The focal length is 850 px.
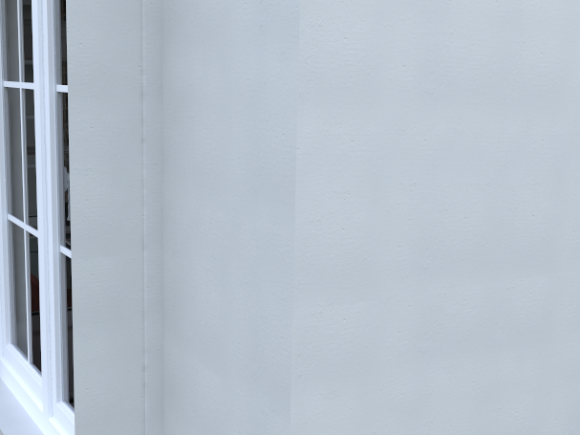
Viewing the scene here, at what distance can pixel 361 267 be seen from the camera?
1.89m

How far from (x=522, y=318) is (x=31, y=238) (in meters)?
3.01

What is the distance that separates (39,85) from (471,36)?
61.4 inches

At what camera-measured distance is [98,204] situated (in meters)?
2.28

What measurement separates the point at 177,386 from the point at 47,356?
0.85m

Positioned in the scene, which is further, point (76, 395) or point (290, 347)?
point (76, 395)

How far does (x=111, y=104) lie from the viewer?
2257 mm

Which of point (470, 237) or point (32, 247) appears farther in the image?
point (32, 247)

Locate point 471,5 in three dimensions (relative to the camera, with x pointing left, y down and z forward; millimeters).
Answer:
(-419, -489, 1949)

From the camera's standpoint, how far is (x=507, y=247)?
213 centimetres

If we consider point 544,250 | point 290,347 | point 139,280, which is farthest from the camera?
point 139,280

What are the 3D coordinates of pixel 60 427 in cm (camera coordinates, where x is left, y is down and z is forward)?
(81, 74, 298)

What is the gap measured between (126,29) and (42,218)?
37.8 inches

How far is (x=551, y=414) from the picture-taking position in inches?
91.4

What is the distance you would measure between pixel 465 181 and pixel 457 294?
28 cm

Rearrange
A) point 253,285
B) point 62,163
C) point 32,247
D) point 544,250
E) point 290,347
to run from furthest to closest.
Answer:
point 32,247, point 62,163, point 544,250, point 253,285, point 290,347

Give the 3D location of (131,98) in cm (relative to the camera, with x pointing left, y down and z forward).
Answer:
(43, -32, 228)

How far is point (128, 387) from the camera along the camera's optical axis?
2.41m

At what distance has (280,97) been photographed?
5.90 feet

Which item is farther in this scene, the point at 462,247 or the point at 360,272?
the point at 462,247

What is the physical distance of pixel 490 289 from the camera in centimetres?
212

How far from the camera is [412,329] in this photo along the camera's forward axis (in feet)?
6.57

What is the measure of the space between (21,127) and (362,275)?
1868 millimetres
